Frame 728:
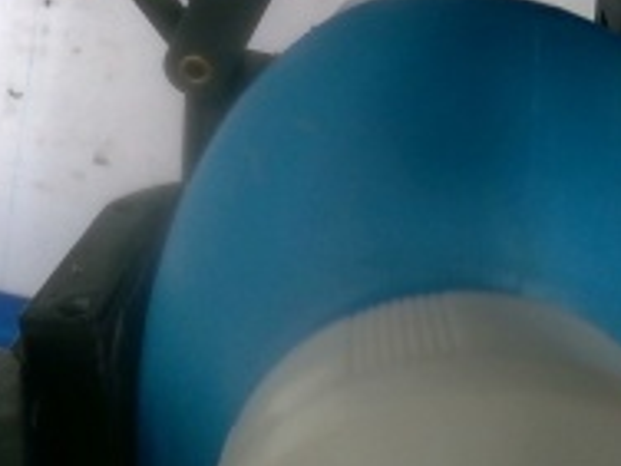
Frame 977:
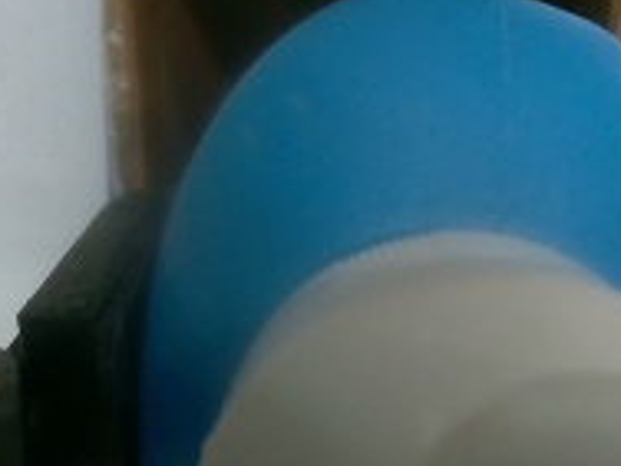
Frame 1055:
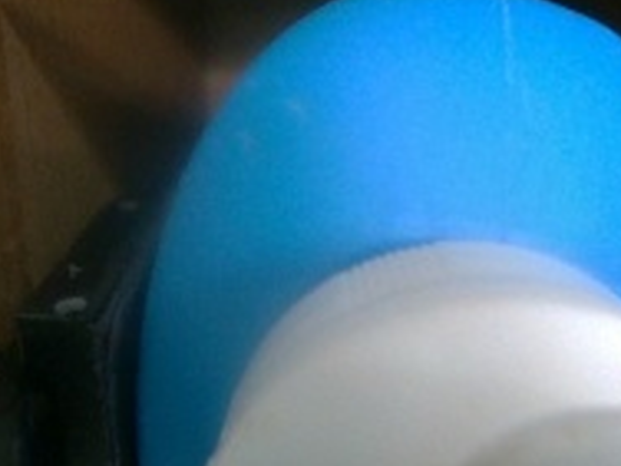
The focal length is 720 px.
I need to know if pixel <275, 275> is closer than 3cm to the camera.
nope
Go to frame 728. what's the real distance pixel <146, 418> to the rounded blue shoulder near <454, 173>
approximately 4.3cm
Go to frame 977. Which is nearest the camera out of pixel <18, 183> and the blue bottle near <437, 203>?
the blue bottle near <437, 203>
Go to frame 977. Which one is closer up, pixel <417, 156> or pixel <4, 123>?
pixel <417, 156>
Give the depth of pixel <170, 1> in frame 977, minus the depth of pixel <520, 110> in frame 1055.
10.1cm
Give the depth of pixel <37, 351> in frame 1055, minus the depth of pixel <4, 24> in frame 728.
-25.4cm
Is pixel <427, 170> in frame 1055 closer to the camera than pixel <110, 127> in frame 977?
yep
